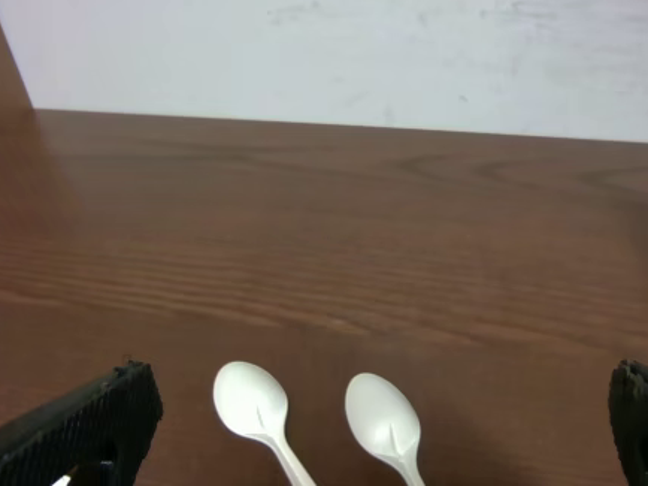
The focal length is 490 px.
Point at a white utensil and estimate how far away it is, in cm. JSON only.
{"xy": [382, 419], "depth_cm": 26.7}
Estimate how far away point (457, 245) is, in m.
0.410
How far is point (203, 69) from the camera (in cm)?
59.2
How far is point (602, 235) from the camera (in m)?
0.426
